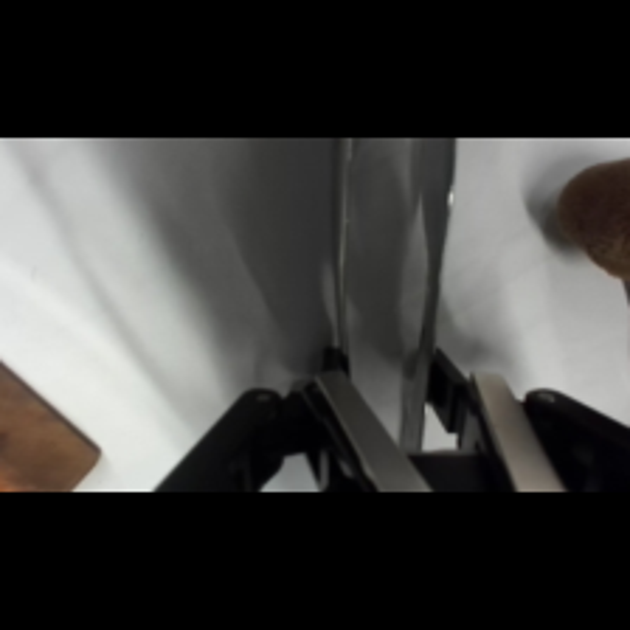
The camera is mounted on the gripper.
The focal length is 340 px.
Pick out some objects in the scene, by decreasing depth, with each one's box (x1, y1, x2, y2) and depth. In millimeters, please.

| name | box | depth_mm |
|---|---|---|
| brown wooden board | [0, 366, 98, 492] | 148 |
| brown fuzzy object | [557, 160, 630, 281] | 126 |

